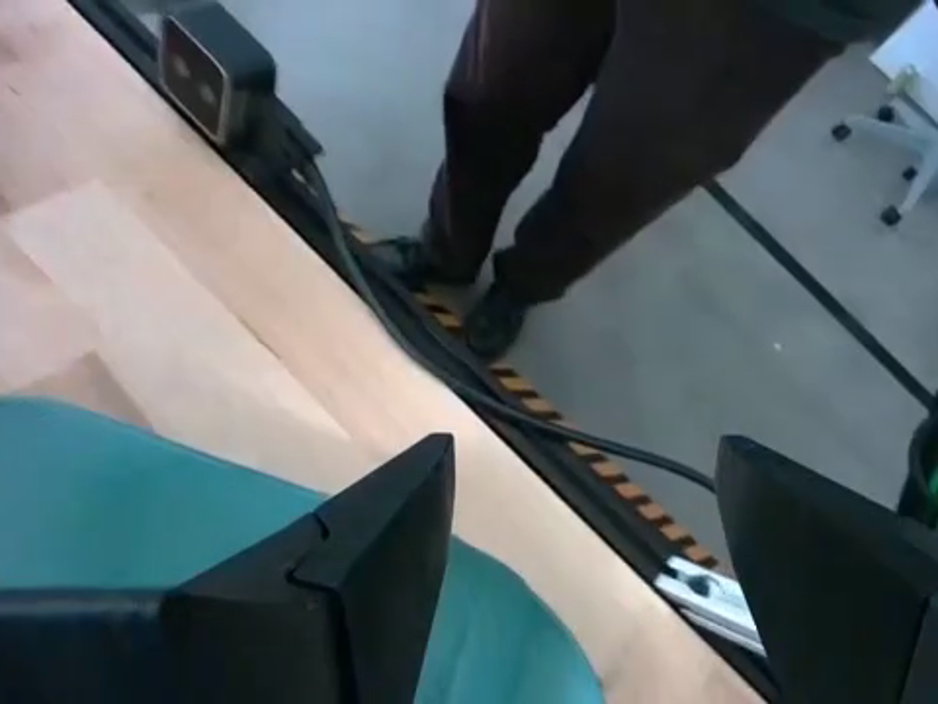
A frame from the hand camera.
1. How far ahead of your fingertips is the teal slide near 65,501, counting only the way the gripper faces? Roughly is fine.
about 0.08 m
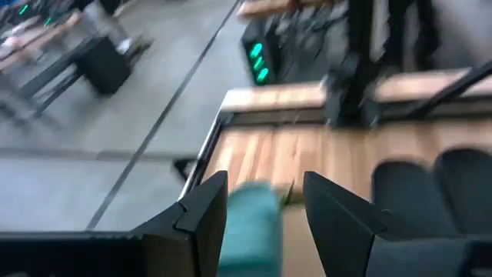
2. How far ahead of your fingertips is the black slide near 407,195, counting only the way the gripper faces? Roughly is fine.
about 0.16 m
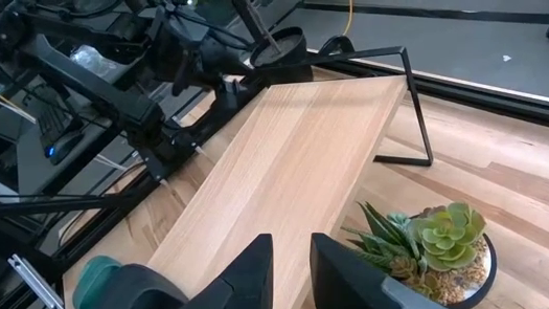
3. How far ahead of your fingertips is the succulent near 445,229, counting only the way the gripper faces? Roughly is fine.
about 0.19 m
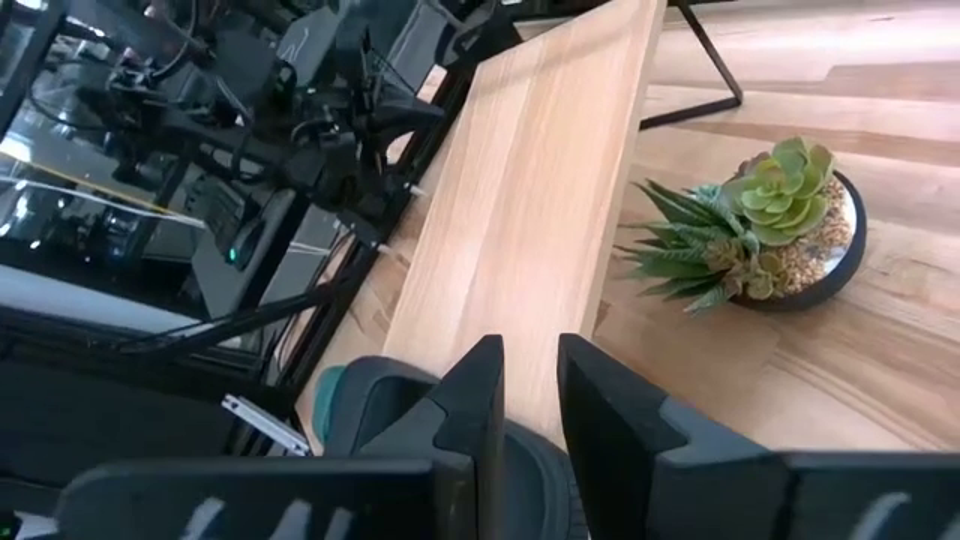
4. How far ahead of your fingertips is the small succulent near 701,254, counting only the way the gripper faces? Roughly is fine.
about 0.19 m
